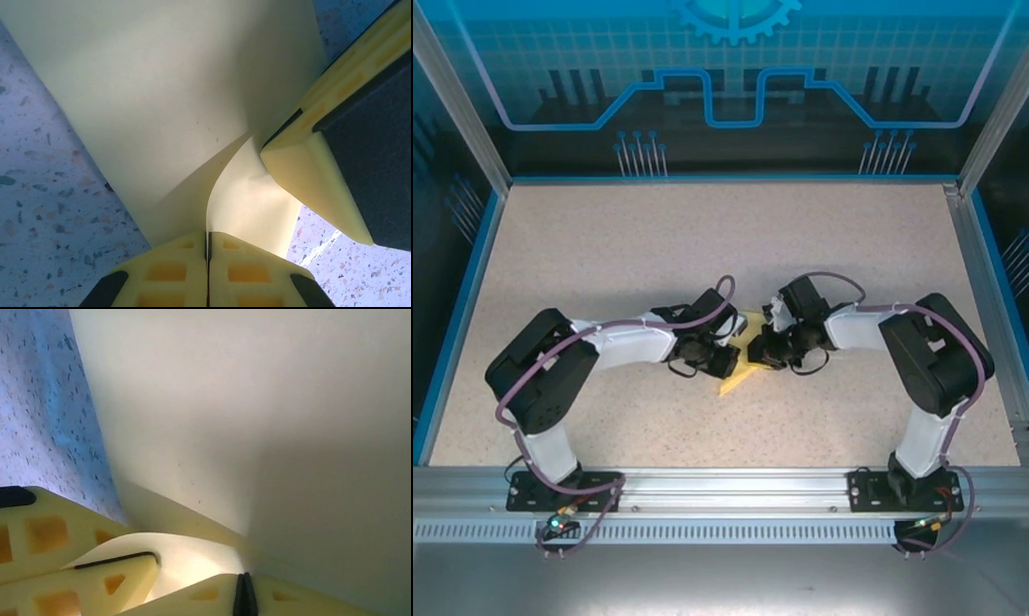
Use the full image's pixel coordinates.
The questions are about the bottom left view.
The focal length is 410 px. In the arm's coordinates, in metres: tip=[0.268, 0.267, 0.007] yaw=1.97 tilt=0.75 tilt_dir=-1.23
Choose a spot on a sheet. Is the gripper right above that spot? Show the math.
Sheet: at (341, 398)
Spot straight below the gripper: (251, 589)
Offset right in the image ≈ 0.019 m
Offset up in the image ≈ 0.051 m
Image right, in the arm's axes = (cos(yaw), sin(yaw)) = (cos(1.97), sin(1.97)) = (-0.389, 0.921)
Image up, in the arm's axes = (-sin(yaw), cos(yaw)) = (-0.921, -0.389)
Move = offset right × image right + offset up × image up = 0.019 × (-0.389, 0.921) + 0.051 × (-0.921, -0.389) = (-0.054, -0.002) m
Target = tip + move = (0.268, 0.267) + (-0.054, -0.002) = (0.214, 0.265) m
Length of the move = √((-0.054)² + (-0.002)²) = 0.054 m
Lined up (within 0.02 m)? 0.054 ≥ 0.02, so no
